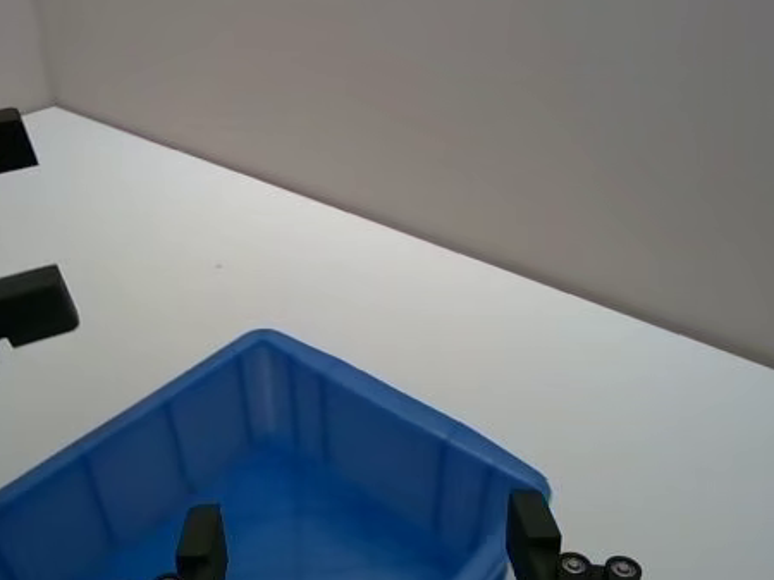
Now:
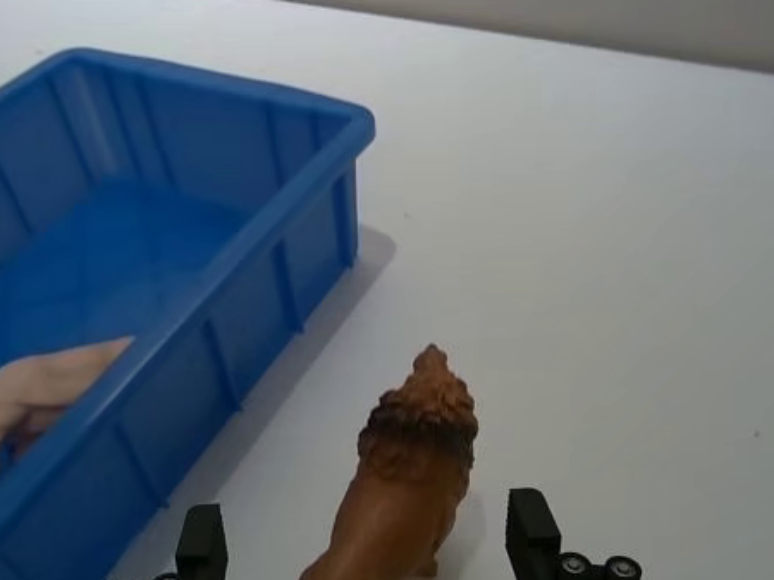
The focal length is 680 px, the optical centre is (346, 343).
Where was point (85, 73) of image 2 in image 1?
[270, 354]
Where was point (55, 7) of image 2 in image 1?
[240, 218]
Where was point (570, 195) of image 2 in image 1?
[732, 560]
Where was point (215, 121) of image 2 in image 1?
[387, 435]
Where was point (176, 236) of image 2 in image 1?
[324, 524]
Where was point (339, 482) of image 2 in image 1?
out of view
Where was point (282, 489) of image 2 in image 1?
out of view
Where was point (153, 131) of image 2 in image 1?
[322, 418]
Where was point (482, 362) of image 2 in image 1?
out of view
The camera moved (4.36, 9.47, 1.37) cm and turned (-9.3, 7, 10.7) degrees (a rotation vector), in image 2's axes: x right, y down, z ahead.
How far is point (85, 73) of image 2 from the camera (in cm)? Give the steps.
In image 1: (270, 354)
Lens distortion: small
With the camera's turn undone = (270, 354) rotated by (9.3, -7, -10.7) degrees = (177, 265)
Parallax in y = 265 − 73 = 192 px
Pixels from centre = 265 − 343 = -78 px
Depth = (focal length × move down − pixels from centre × move ahead) / parallax = (680 × 9.47 − (-78) × 1.37) / 192 = (6439.6 − (-106.86)) / 192 = 6546.46 / 192 = 34.1 cm
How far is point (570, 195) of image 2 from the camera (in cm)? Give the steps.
In image 1: (732, 560)
Lens distortion: small
With the camera's turn undone = (732, 560) rotated by (9.3, -7, -10.7) degrees = (640, 374)
Parallax in y = 374 − 195 = 179 px
Pixels from centre = 374 − 343 = 31 px
Depth = (focal length × move down − pixels from centre × move ahead) / parallax = (680 × 9.47 − 31 × 1.37) / 179 = (6439.6 − 42.47) / 179 = 6397.13 / 179 = 35.7 cm
